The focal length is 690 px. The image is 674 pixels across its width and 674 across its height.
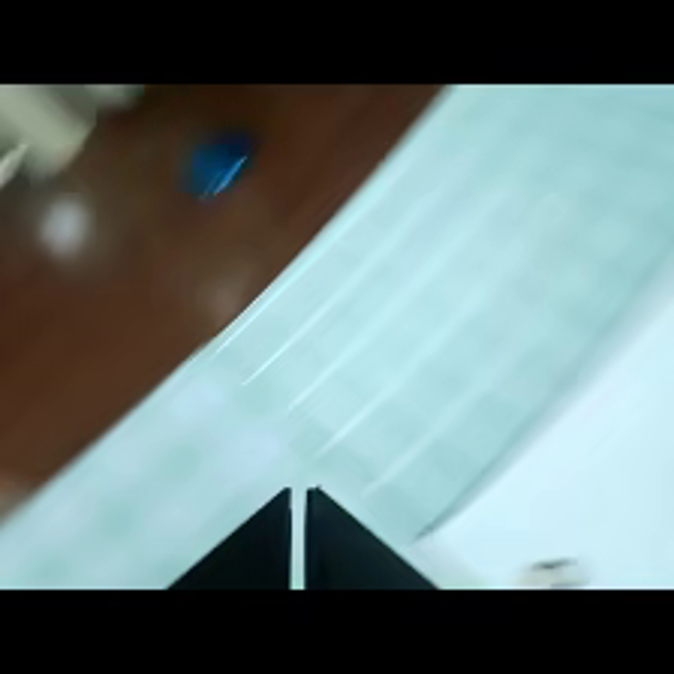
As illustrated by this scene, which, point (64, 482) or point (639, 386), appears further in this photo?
point (64, 482)

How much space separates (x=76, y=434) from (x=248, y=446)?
177 millimetres

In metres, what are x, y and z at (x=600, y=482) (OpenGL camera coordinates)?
(0.187, -0.066, -0.420)

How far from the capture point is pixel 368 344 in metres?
0.538

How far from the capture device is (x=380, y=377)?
0.519 meters

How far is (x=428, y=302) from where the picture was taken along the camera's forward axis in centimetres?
53.5

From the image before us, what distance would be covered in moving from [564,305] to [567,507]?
14.9 cm

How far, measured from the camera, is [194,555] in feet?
1.659

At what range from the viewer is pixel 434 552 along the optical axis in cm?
43.7

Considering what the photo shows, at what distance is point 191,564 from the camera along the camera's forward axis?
50.3 centimetres

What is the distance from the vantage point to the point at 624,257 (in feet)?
1.576

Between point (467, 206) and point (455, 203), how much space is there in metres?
0.011

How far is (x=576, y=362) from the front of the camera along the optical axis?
0.465m

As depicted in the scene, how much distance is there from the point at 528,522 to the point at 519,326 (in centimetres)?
14.5

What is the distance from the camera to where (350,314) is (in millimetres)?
559

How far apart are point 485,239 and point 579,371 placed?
0.434 ft

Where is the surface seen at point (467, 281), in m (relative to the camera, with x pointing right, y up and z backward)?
(0.135, 0.072, -0.530)

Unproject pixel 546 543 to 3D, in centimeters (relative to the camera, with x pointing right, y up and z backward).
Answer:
(15.2, -10.1, -41.4)

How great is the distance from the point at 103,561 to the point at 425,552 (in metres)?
0.252
